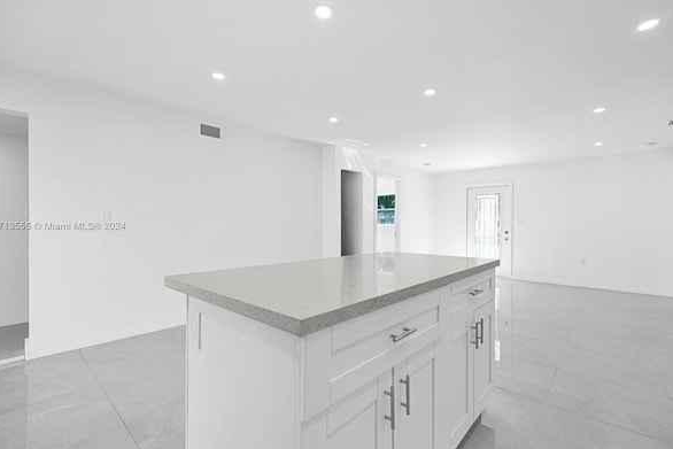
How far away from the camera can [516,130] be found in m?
4.42

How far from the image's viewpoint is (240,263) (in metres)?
4.42

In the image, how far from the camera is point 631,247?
554 cm

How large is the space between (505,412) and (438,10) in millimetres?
2542

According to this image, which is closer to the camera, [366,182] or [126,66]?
[126,66]

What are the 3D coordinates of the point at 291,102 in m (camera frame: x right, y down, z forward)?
(-0.48, -1.32, 3.56)

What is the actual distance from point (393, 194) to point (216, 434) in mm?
6535

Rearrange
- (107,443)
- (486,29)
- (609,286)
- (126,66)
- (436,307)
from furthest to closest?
(609,286) → (126,66) → (486,29) → (107,443) → (436,307)

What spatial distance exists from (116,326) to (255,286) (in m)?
3.02

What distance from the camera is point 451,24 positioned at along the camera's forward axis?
2141mm

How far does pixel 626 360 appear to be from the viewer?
2.73 meters

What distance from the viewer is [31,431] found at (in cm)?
189

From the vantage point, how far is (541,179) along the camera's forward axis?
6530 millimetres

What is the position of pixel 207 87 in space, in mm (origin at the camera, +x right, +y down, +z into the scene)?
(-1240, -1316, 3193)

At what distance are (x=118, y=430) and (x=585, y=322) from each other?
464 centimetres

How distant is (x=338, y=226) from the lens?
17.6 ft

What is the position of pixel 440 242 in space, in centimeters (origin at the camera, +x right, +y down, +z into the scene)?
(258, 46, 798)

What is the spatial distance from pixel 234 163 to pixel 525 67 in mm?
3402

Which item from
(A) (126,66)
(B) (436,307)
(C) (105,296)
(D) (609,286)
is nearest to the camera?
(B) (436,307)

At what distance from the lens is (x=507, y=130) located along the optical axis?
4.43 m

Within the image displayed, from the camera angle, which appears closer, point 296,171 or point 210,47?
point 210,47

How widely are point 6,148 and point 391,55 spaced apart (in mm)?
4380

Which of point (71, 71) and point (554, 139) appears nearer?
point (71, 71)
